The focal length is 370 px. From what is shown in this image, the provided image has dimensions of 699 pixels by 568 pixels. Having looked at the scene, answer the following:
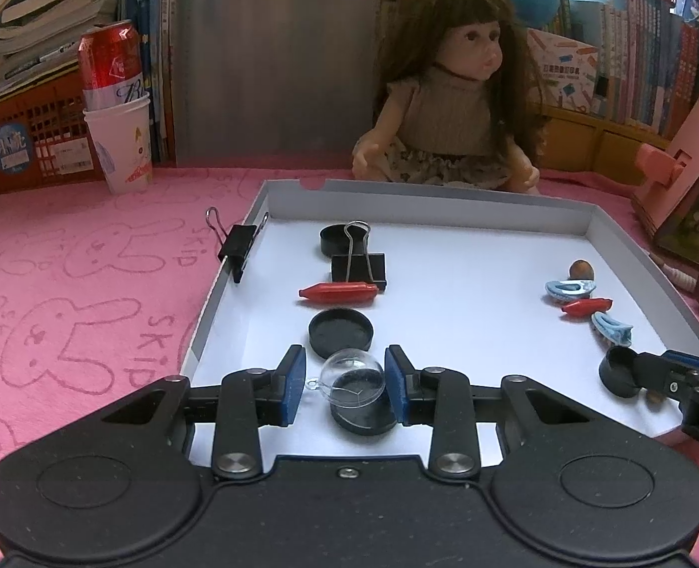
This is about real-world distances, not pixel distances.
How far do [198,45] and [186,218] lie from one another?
0.213 meters

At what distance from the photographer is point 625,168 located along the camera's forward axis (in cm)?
41.0

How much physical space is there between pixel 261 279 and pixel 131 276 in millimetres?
100

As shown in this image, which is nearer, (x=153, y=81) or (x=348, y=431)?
(x=348, y=431)

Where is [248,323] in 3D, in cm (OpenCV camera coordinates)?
(-5.6, 2.2, 20.2)

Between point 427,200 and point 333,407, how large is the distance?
0.194 metres

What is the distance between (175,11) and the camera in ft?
0.983

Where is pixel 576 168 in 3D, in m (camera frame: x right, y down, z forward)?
(0.312, -0.154, 0.426)

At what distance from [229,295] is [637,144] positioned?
22.12 inches

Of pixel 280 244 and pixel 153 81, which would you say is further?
pixel 153 81

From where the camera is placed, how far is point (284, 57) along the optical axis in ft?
1.153

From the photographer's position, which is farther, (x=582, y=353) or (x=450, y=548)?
(x=582, y=353)

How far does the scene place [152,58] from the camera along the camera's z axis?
1.044ft

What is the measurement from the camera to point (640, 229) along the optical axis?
0.334m

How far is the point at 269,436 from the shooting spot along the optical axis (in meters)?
0.152

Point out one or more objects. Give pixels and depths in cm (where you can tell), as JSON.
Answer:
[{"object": "red capsule", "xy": [340, 293], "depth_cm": 21.6}, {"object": "doll", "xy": [449, 98], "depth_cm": 31.1}, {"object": "binder clip", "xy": [360, 266], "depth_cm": 23.1}, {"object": "paper cup", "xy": [116, 109], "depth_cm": 28.2}, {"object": "clear plastic dome", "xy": [354, 374]}, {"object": "white tray", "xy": [429, 198], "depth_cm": 28.9}]

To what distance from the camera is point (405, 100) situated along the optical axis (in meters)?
0.325

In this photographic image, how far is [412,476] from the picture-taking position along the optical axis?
5.9 centimetres
